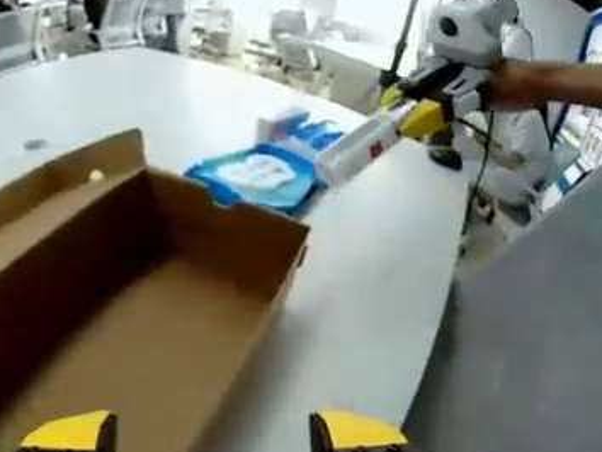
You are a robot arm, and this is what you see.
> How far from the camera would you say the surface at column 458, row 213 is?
60.7 centimeters
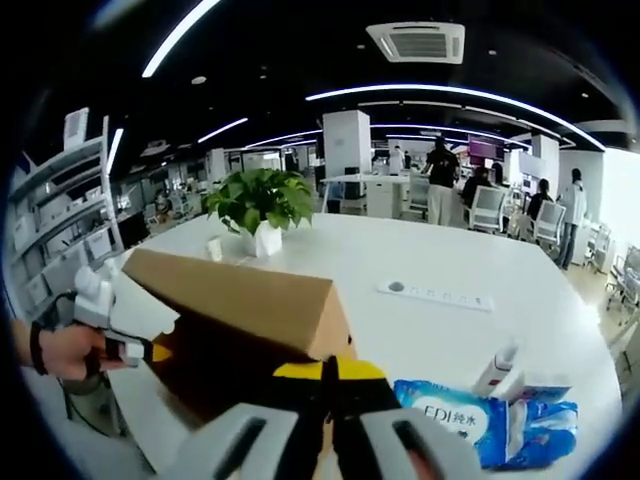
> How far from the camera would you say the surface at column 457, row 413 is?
16.7 centimeters
